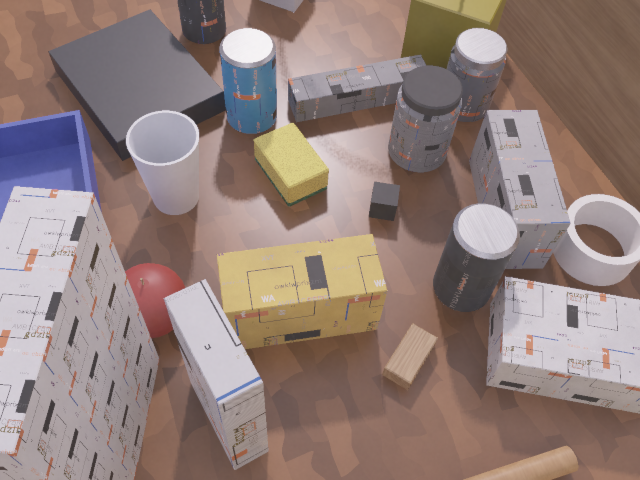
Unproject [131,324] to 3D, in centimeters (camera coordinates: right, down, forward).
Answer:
(-16.4, 7.3, 59.9)

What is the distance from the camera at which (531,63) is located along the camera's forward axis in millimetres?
1202

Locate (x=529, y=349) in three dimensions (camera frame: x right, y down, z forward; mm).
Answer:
(205, 107, 674)

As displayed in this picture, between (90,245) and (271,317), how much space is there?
24.1 cm

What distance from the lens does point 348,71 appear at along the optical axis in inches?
35.59

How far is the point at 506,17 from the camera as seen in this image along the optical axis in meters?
1.227

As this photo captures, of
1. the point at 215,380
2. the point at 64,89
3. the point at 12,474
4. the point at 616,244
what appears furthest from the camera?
the point at 64,89

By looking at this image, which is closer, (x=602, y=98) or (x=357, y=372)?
(x=357, y=372)

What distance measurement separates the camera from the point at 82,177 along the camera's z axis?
2.752ft

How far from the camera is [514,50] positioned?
4.055ft

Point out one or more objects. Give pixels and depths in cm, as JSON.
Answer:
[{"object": "can", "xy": [475, 256], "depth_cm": 66.6}, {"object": "block", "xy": [409, 356], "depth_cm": 71.0}]

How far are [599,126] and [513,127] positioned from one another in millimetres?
378

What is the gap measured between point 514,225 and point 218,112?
0.423 metres

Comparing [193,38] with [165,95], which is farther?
[193,38]

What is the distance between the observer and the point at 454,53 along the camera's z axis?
0.856 meters

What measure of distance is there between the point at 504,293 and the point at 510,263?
0.285 feet

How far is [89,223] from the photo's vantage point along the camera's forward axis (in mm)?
470

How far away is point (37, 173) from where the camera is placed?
33.04 inches
